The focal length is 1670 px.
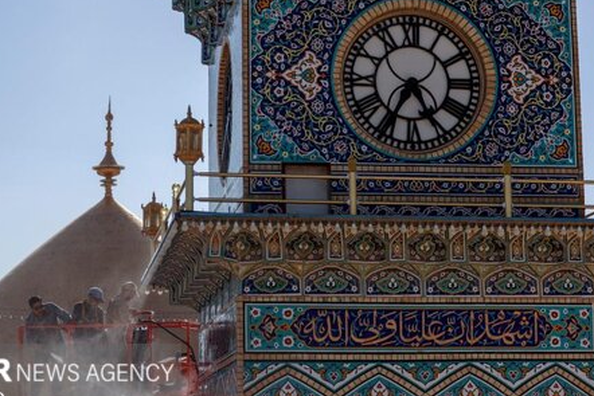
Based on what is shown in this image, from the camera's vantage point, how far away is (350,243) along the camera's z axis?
59.4 feet

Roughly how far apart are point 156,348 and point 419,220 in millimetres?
14670

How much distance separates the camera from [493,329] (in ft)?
60.5

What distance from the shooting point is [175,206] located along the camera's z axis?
63.9 feet

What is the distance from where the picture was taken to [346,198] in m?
18.6

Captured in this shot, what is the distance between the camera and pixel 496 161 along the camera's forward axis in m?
19.0

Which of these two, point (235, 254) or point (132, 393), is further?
point (132, 393)

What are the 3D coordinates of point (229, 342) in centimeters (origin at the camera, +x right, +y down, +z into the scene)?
(-77, 165, 1895)

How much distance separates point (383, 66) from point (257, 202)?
234 cm

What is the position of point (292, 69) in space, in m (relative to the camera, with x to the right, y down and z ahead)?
(-0.05, -1.45, 18.83)

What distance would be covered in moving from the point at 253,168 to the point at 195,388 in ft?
16.9

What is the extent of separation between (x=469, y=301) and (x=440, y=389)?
3.41 ft

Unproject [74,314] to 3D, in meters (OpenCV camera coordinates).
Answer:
(-3.57, 1.88, 26.78)

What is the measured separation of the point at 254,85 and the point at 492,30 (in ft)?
9.42

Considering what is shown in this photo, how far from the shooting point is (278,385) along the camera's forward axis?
58.7ft

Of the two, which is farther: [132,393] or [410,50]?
[132,393]

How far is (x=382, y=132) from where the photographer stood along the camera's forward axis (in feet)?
62.2

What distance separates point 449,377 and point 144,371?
8.37 meters

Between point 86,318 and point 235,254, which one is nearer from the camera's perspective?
point 235,254

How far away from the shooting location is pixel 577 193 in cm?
1914

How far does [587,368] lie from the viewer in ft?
60.9
